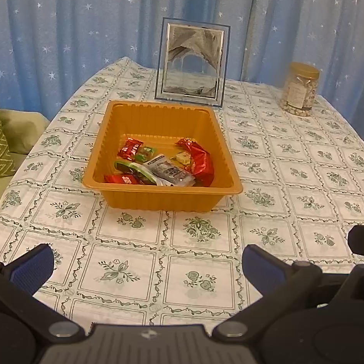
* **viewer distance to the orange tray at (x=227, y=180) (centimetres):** 40.4
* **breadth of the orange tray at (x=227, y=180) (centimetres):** 21.5
